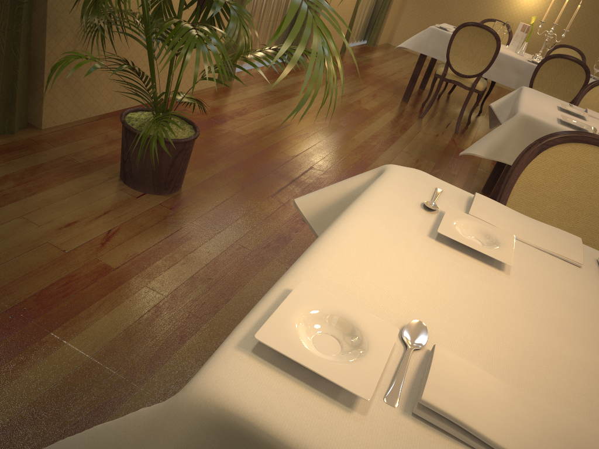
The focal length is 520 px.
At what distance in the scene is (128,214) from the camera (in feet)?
7.15

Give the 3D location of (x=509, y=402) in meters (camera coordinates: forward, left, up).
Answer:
(0.69, -0.28, -0.24)

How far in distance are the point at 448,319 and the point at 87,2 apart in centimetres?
193

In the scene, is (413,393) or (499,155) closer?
(413,393)

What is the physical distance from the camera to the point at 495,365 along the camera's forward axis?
775 millimetres

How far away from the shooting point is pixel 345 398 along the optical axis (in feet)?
2.07

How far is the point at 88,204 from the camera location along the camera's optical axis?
2153mm

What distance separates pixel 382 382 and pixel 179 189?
6.42ft

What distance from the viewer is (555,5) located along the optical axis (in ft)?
24.3

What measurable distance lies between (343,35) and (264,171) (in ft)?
4.20

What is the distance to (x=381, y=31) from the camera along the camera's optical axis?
7.94 metres

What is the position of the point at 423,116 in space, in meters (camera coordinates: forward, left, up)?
(4.97, -1.19, 1.04)

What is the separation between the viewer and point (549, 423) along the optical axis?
68cm

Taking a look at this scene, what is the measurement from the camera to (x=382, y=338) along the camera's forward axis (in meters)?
0.71

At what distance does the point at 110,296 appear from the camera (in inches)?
68.6

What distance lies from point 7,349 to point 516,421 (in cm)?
135

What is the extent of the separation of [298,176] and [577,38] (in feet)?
21.2

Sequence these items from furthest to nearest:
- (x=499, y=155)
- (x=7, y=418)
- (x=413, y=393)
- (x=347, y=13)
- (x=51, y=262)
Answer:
(x=347, y=13) > (x=499, y=155) > (x=51, y=262) > (x=7, y=418) > (x=413, y=393)

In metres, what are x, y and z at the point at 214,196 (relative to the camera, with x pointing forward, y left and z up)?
(2.52, 0.41, 0.13)

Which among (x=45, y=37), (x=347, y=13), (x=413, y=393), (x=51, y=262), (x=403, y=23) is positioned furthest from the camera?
(x=403, y=23)

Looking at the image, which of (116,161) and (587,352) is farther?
(116,161)

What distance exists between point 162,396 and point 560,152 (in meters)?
1.37

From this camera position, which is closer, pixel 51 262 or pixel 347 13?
pixel 51 262
